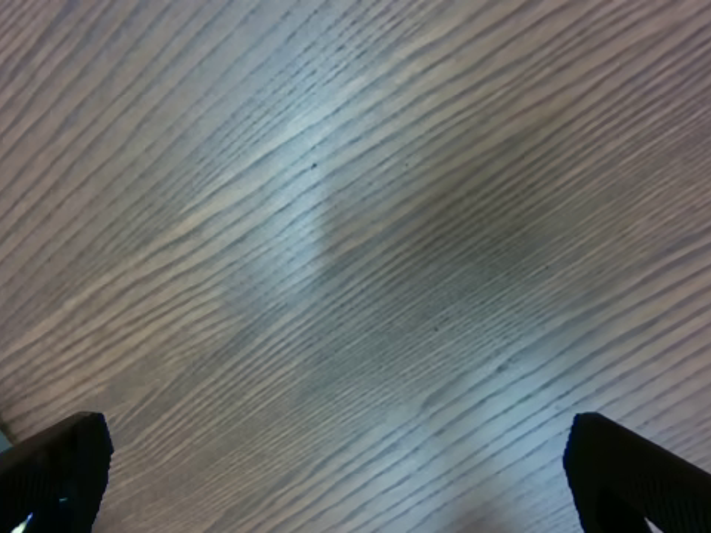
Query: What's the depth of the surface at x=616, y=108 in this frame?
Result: 0.235 m
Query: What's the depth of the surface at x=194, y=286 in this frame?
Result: 0.266 m
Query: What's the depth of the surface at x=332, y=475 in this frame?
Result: 0.290 m
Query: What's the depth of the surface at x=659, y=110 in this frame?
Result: 0.235 m
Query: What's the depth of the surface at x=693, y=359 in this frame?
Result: 0.262 m
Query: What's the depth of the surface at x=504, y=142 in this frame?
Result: 0.241 m
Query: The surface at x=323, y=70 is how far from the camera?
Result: 0.237 m
